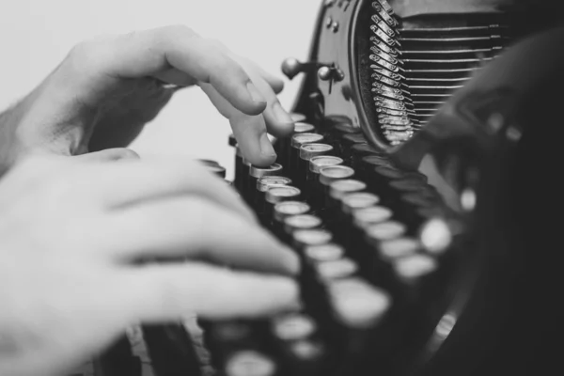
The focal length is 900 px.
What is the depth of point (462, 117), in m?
0.295
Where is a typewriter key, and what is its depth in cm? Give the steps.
Position in the image: (358, 303)
Edge pixels: (328, 289), (384, 314)
Span in pixels = sqrt((384 - 328)^2 + (314 - 289)^2) = 61 px
True span: about 1.9 cm
Depth = focal length * true span / span in pixels = 900 * 1.9 / 61 = 28.0 cm
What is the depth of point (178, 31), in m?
0.384
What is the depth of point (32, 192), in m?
0.262
